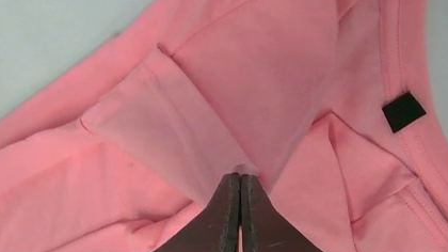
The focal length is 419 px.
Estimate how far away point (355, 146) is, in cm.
24.3
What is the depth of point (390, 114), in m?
0.228
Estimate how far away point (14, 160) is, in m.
0.377
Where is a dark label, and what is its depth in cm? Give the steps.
Position in the image: (404, 110)
Opposite edges: (394, 98), (410, 123)
Size in the image = √((410 − 394)² + (123 − 98)²) = 30 px
Physical size ≈ 1.6 cm
Depth = focal length × physical size ÷ size in the image = 419 × 1.6 ÷ 30 = 22.3 cm
